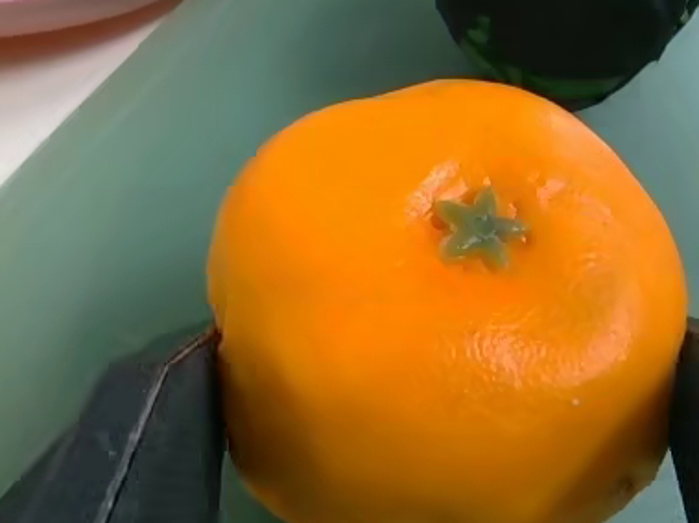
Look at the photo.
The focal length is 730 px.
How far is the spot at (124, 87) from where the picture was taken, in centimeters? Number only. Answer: 16.8
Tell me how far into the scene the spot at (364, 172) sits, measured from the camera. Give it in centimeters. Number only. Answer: 9.0
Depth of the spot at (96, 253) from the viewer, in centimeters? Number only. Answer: 14.3
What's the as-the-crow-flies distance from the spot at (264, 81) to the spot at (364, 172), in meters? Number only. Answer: 0.091
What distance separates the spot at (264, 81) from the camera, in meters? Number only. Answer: 0.173
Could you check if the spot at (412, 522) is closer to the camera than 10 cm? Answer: yes
